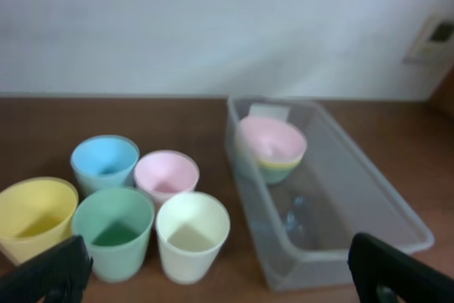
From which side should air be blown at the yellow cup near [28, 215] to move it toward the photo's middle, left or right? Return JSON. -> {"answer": "left"}
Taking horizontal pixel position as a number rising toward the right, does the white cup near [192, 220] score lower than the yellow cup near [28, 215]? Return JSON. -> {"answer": "no"}
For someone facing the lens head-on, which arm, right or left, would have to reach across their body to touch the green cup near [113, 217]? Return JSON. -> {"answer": "left"}
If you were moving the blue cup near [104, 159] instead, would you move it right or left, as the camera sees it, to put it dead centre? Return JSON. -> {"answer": "right"}
